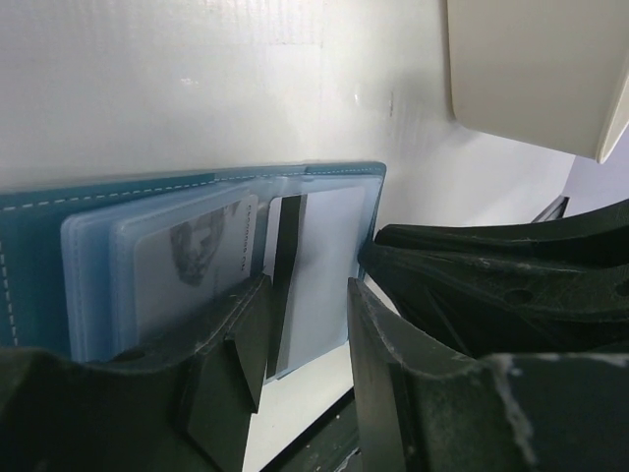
What lateral offset separates the wallet near (313, 211) from the gripper's fingertips, in centimeters?
right 0.2 cm
If the end effector travels 1 cm straight along where it's pointed, does it stop short of the wallet near (313, 211)?
[A] Yes [B] No
[A] Yes
